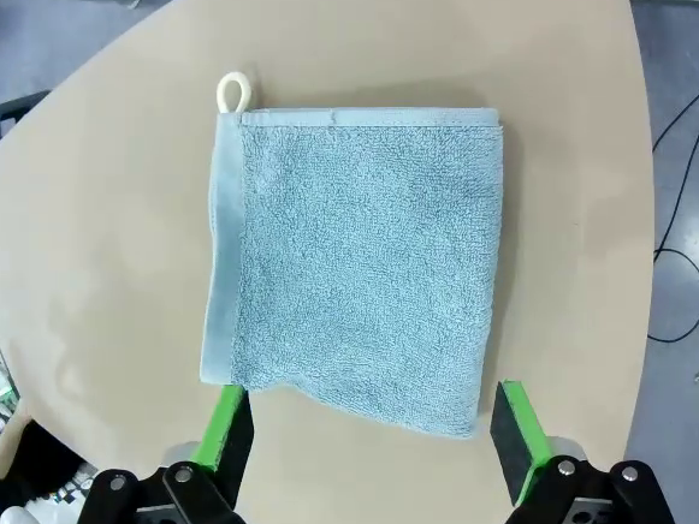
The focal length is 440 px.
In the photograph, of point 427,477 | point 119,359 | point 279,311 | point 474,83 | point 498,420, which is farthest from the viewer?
point 119,359

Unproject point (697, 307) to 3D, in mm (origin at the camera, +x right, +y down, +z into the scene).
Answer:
(867, 104, 836)

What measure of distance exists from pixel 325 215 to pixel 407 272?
5.4 cm

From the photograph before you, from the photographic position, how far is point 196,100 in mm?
280

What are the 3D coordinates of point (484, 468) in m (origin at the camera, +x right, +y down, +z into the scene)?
(0.090, 0.138, 0.260)

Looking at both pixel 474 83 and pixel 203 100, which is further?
pixel 203 100

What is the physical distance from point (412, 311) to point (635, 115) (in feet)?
0.48

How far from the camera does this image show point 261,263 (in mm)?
255

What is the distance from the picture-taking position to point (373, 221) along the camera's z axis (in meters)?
0.22

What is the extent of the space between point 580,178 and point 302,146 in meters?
0.14

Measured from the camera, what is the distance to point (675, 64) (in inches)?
28.06

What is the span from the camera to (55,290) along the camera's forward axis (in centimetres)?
49.1

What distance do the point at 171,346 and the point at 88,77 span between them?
27.2 cm

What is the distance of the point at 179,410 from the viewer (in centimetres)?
41.2

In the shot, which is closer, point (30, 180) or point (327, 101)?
point (327, 101)

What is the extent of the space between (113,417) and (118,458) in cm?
11.0

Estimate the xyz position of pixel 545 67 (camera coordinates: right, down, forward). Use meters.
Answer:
(0.092, -0.092, 0.177)

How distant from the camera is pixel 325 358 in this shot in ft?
0.78

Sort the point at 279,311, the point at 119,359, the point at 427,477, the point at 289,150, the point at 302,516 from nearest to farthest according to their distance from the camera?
the point at 289,150, the point at 279,311, the point at 427,477, the point at 302,516, the point at 119,359

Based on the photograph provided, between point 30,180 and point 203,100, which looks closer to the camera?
point 203,100

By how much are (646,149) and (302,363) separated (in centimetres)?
21.2

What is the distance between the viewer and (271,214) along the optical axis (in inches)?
9.69

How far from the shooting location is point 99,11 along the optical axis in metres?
1.59
